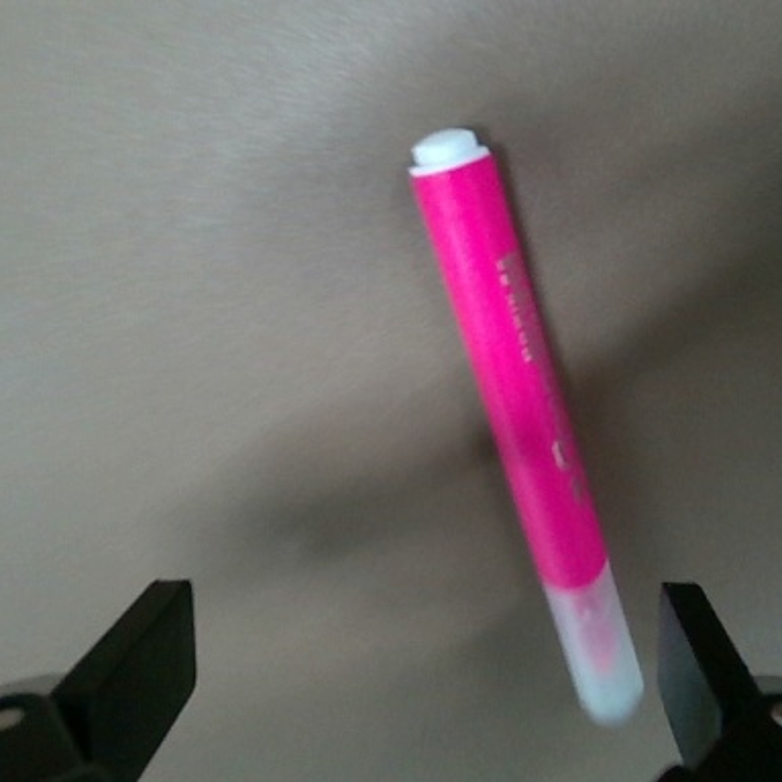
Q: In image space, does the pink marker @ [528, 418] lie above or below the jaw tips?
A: In the image, the pink marker @ [528, 418] is above the jaw tips.
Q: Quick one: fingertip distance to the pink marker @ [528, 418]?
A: Around 4.6 centimeters, I'd say.
